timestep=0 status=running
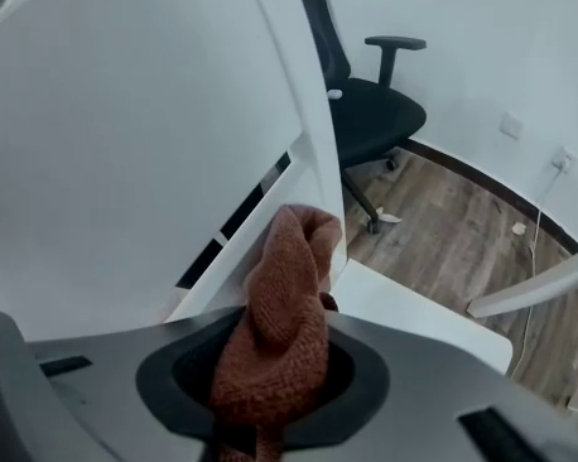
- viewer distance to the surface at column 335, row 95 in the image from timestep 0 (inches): 24.4
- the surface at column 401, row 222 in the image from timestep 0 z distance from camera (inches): 31.6
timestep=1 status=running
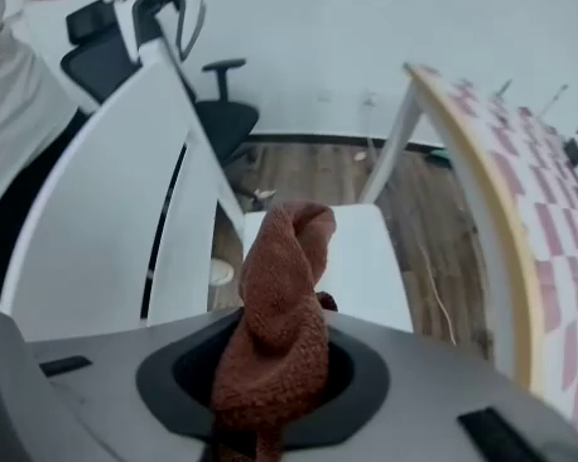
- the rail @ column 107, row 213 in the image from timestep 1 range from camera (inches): 4.5
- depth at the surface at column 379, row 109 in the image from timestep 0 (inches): 20.9
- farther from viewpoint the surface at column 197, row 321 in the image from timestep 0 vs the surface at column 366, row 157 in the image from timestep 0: surface at column 366, row 157 in the image from timestep 0
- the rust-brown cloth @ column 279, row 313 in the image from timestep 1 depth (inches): 3.5
